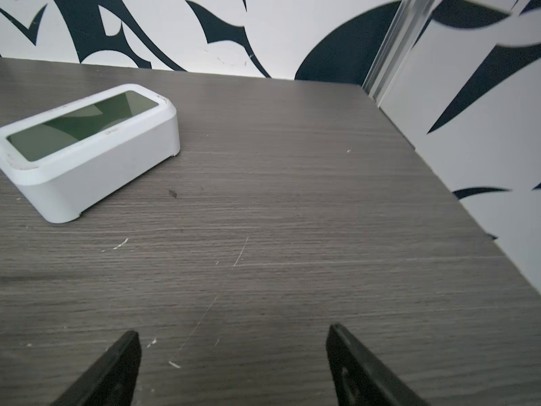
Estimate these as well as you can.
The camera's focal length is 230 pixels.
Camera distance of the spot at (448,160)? Maybe 35.0 cm.
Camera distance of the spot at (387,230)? Maybe 22.8 cm.
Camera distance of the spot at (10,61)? Maybe 32.0 cm.
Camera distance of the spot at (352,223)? Maybe 22.4 cm.
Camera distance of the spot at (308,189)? Maybe 24.2 cm.
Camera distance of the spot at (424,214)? Maybe 25.7 cm.
